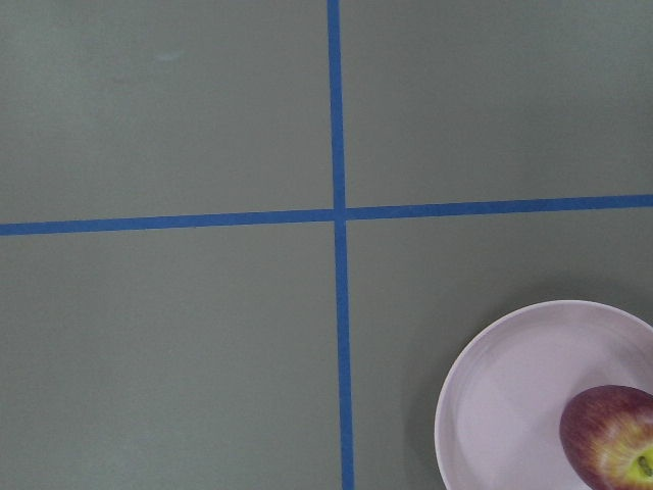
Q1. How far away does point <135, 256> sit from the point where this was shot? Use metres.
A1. 0.402 metres

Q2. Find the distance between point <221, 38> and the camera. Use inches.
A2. 15.9 inches

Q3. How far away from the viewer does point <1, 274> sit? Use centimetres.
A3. 40.8 centimetres

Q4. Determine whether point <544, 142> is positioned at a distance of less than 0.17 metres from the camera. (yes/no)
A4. no

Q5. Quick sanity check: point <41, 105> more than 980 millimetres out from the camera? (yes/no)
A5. no

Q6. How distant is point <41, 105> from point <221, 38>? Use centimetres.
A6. 16.8 centimetres

